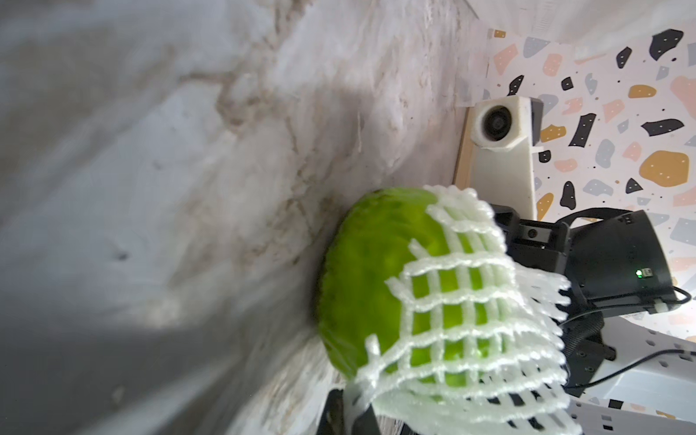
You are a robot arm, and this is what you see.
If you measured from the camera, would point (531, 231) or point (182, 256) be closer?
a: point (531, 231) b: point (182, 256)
b: point (182, 256)
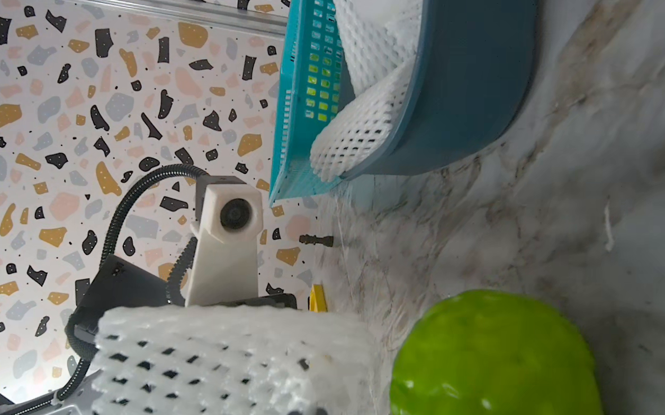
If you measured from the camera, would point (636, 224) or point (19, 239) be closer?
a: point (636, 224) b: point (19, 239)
a: point (636, 224)
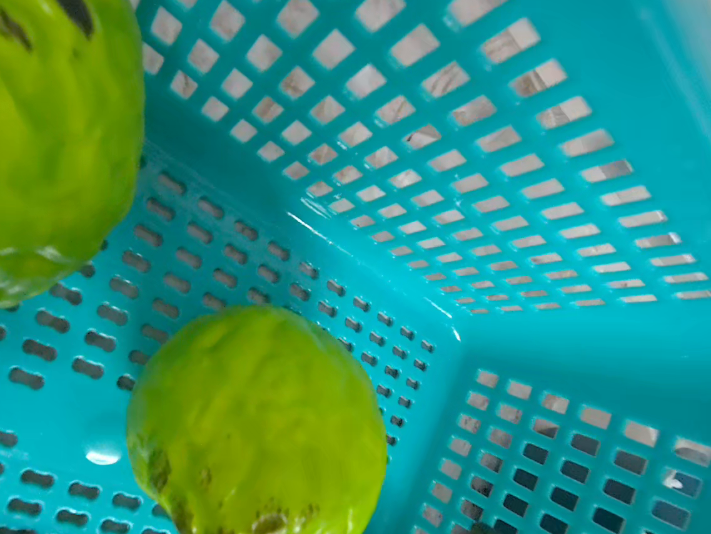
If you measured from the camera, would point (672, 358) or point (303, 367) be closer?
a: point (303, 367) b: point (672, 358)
a: point (303, 367)
